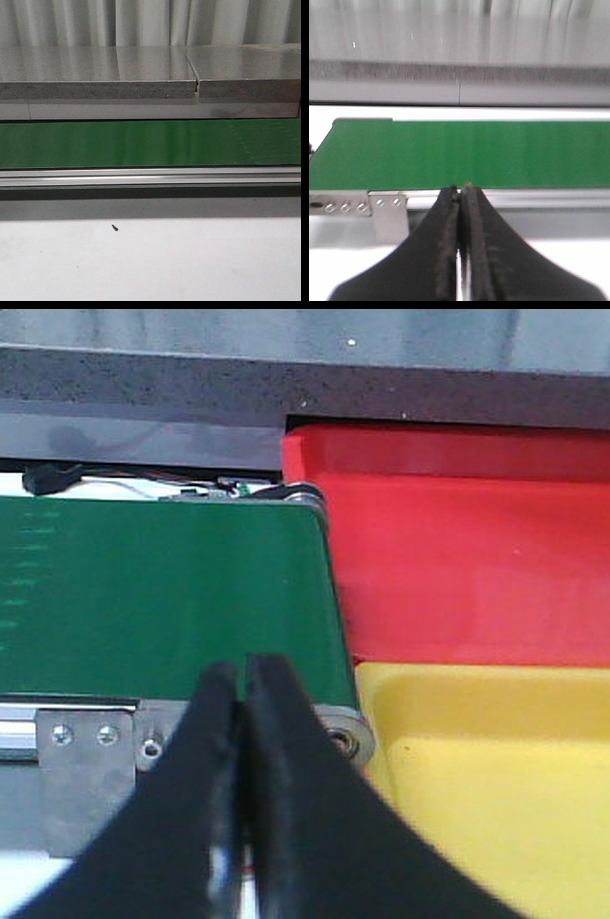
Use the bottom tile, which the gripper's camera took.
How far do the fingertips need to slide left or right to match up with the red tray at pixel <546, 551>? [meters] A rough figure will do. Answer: 0.18 right
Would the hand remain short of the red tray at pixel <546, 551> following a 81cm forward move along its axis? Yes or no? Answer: No
